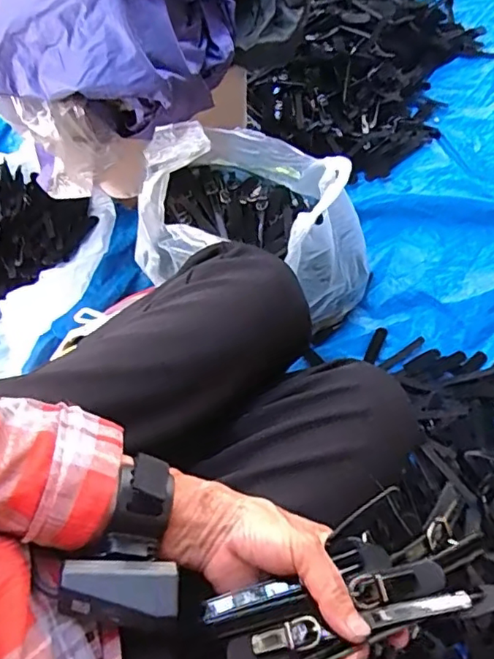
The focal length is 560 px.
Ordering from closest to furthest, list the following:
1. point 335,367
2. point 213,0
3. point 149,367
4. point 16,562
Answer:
point 16,562
point 149,367
point 335,367
point 213,0

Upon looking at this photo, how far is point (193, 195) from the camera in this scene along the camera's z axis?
0.802 m

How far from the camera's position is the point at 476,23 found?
110.8 centimetres

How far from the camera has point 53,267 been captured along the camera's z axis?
83.3 cm

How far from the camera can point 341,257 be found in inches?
28.89

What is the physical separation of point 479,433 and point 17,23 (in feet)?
2.560

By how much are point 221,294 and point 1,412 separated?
202 mm

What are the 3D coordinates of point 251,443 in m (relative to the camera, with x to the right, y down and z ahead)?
(0.003, 0.089, 0.456)

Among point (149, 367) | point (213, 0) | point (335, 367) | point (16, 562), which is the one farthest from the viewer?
point (213, 0)

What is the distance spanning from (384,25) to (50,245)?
703mm

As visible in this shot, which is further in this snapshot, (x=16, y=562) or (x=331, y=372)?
(x=331, y=372)

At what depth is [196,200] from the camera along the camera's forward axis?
0.803 meters

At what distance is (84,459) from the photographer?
0.347 metres

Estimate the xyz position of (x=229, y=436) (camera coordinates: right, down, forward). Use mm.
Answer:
(-15, 87, 472)

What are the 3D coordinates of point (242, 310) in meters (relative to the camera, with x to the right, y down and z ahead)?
(-0.005, -0.016, 0.468)

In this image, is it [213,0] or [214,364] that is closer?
[214,364]

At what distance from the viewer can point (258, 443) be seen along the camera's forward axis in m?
0.454

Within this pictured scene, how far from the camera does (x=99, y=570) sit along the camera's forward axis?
339mm

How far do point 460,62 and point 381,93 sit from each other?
8.78 inches

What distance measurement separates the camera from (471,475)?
30.61 inches

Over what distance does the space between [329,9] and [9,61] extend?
0.633 m

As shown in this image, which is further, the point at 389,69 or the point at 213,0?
the point at 389,69

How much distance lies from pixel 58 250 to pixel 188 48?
373 mm
